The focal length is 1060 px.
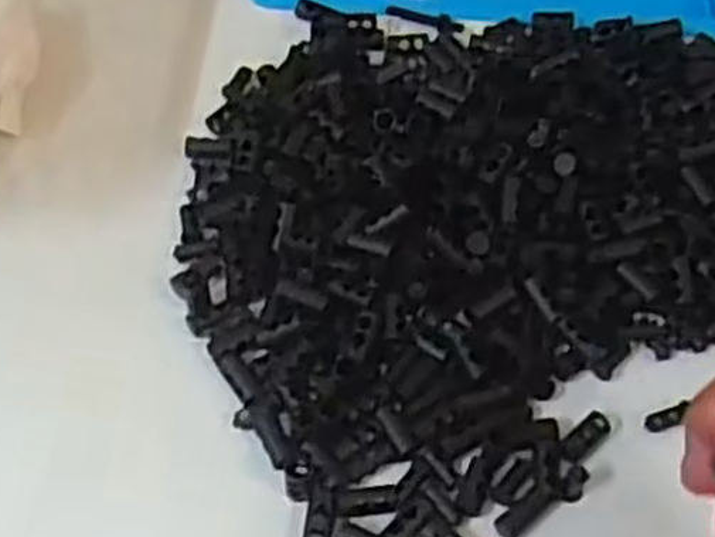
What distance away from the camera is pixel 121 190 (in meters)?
0.408

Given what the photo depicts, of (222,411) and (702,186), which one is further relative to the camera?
(702,186)

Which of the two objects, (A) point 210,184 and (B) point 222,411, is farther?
(A) point 210,184

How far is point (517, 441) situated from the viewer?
35.0cm

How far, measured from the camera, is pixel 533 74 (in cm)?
43.3

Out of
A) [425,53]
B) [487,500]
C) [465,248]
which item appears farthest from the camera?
[425,53]

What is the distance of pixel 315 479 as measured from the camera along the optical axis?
0.341 m

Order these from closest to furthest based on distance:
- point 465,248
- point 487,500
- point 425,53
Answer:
point 487,500 < point 465,248 < point 425,53

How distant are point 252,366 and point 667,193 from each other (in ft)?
0.551

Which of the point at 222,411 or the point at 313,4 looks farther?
the point at 313,4

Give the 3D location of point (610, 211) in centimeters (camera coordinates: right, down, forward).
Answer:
(9.5, -2.1, 39.1)

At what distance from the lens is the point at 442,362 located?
365mm

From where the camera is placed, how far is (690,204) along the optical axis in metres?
0.393

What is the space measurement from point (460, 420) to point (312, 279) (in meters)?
0.071

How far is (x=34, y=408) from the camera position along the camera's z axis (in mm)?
363

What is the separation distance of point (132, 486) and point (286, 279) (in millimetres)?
84

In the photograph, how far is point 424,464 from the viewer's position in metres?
0.345

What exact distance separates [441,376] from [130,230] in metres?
0.128

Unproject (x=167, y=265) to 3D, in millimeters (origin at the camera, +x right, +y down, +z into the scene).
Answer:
(-68, -1, 388)

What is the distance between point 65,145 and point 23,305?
0.072 metres

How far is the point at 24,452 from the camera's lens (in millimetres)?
355

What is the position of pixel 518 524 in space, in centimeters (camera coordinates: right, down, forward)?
(5.1, 8.1, 33.7)

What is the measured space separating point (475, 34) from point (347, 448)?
199 millimetres
